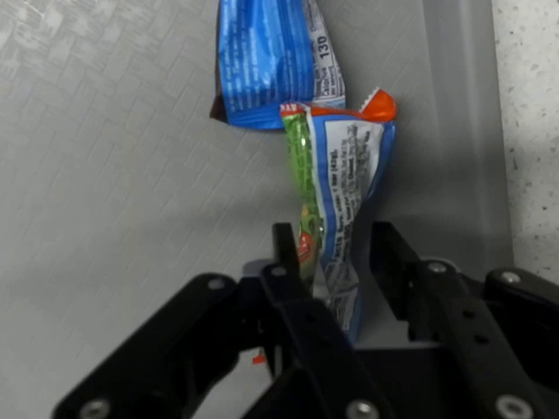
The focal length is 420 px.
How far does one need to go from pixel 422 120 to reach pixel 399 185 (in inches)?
1.18

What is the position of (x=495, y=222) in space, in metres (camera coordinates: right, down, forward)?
(0.093, 0.006, 0.188)

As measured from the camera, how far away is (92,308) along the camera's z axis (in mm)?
209

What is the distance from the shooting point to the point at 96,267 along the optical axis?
20.3 cm

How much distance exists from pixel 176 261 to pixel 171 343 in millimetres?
113

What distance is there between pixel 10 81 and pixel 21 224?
66 millimetres

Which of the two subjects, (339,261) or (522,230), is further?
(522,230)

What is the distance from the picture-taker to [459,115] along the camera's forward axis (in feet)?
0.595

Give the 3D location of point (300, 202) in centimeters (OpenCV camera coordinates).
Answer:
(1.0, -0.3, 19.9)

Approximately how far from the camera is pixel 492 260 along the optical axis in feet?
0.633

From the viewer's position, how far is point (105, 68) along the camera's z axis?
7.04 inches

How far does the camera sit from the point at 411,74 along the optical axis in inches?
7.29

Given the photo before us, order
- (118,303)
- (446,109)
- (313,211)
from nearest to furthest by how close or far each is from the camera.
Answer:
(313,211) → (446,109) → (118,303)

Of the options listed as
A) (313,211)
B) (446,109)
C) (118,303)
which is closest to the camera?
(313,211)

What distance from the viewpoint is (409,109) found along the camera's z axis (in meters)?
0.189

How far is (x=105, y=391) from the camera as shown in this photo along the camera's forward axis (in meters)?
0.080

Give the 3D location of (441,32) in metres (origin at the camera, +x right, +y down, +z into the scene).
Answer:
(0.065, -0.072, 0.176)

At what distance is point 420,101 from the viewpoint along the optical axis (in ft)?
0.618

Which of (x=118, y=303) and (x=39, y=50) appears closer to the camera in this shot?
(x=39, y=50)

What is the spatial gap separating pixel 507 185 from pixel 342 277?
0.262ft

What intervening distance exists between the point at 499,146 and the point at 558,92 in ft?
0.138

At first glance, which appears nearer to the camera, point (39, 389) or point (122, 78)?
point (122, 78)
